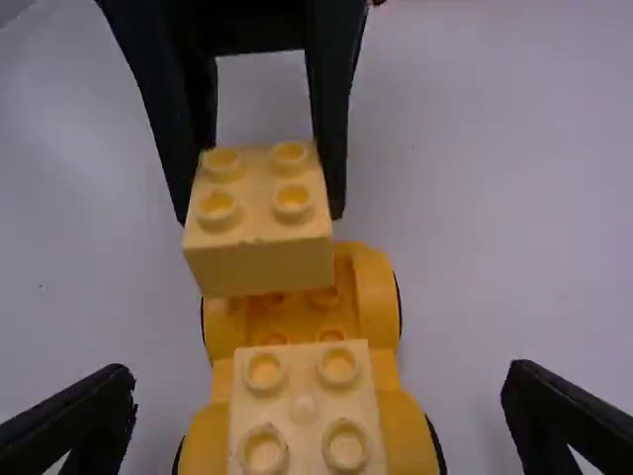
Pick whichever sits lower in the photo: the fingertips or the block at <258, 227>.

the fingertips

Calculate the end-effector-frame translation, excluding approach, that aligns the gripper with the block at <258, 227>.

left by 1.4cm; up by 3.8cm

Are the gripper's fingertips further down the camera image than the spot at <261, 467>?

no

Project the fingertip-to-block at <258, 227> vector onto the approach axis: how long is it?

1.0cm

